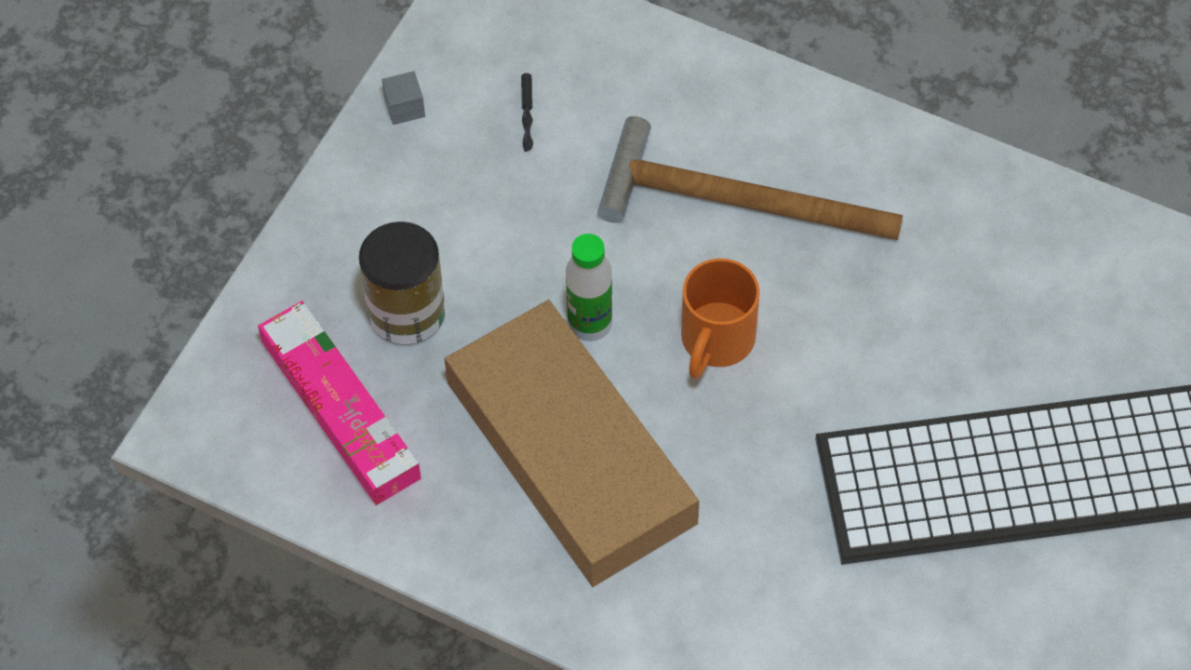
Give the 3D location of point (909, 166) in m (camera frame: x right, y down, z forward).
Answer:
(0.310, -0.167, 2.594)

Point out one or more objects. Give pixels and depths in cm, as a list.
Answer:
- bottle [589,288]: 241.6 cm
- mug [718,314]: 250.8 cm

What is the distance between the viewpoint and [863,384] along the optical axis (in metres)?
2.473

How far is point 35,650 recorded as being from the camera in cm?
307.0

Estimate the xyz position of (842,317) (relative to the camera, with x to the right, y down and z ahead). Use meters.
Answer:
(0.236, -0.016, 2.509)

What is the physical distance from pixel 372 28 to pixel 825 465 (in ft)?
4.320

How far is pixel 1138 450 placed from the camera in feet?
7.929

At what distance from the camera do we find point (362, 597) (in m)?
3.099

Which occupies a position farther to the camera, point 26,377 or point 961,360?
point 26,377

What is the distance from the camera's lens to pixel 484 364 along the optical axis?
2430 mm

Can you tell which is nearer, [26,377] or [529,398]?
[529,398]

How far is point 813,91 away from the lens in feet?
8.659

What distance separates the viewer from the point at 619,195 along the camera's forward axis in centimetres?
255.0

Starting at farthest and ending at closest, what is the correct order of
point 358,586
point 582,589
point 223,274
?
point 223,274 > point 358,586 > point 582,589

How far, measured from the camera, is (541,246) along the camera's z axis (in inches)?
100.49

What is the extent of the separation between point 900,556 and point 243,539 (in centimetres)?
102.9

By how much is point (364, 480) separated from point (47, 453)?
918 millimetres

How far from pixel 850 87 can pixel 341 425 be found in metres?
0.633
